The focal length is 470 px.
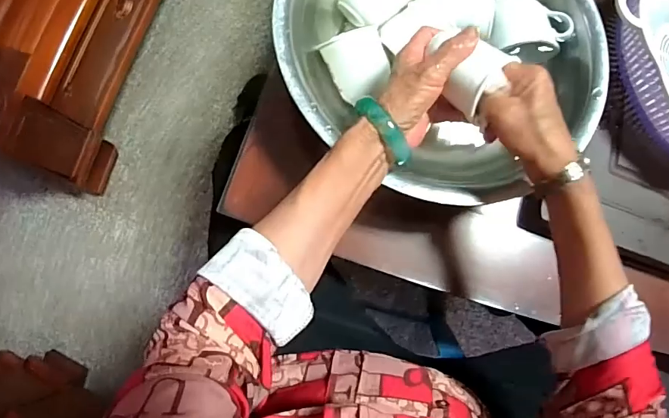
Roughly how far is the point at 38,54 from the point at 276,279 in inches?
27.64

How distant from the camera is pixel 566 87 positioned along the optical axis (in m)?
0.446

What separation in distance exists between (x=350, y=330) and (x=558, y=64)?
1.245 feet

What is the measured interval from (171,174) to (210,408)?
34.35 inches

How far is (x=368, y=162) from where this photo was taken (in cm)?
36.2

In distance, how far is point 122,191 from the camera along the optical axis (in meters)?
1.029

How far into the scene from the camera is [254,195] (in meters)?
0.477

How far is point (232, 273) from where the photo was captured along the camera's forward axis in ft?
1.031

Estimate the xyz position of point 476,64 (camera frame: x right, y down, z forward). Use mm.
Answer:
(118, -110, 350)

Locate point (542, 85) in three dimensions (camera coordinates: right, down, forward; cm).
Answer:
(16.6, -8.8, 33.0)

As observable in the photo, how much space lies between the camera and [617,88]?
1.626 ft

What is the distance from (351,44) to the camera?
45.7 cm

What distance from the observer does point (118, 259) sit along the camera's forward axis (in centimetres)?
100.7

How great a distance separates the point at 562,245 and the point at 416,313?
0.626 metres

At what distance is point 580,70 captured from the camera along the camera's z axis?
1.438 feet

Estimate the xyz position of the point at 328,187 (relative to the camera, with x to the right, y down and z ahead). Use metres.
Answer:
(-0.005, -0.016, 0.349)
